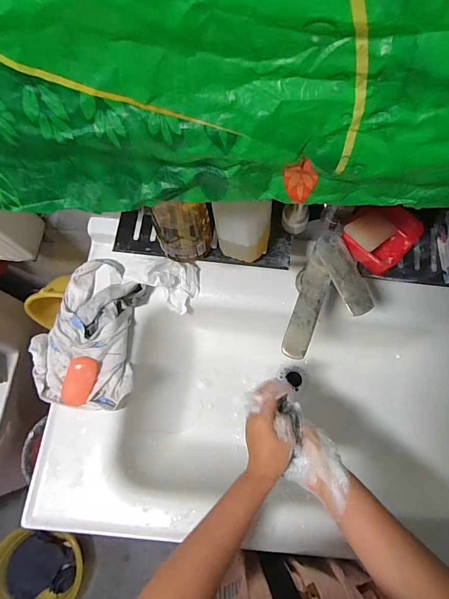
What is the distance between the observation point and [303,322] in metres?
0.48

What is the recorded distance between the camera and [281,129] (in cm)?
20.5

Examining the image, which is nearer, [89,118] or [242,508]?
[89,118]

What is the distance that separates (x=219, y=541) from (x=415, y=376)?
471mm

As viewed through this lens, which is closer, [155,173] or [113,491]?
[155,173]

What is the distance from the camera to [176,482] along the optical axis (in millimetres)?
580

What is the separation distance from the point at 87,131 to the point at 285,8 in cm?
12.2

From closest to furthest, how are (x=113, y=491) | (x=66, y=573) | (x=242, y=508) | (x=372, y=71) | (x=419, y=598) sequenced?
(x=372, y=71), (x=419, y=598), (x=242, y=508), (x=113, y=491), (x=66, y=573)

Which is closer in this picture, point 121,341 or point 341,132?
point 341,132

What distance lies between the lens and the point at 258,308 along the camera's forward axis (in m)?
0.72

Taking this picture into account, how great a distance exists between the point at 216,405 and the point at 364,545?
0.39 m

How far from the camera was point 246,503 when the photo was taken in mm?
426

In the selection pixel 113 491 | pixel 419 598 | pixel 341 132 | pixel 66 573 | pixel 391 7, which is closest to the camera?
pixel 391 7

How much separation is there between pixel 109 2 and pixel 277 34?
71 millimetres

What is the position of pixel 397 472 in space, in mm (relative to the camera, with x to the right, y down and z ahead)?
(329, 329, 621)

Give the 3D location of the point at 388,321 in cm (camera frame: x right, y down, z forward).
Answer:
(33.2, 4.7, 68.3)

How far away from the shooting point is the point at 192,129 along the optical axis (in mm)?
207

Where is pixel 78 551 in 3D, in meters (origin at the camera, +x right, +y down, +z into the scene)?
(-0.458, 0.808, 1.136)

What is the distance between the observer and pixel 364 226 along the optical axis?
46.4 cm

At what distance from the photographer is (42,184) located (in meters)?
0.27

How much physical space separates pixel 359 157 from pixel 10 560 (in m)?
1.47

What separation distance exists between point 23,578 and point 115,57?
1.45 metres

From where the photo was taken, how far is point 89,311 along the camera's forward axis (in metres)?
0.59
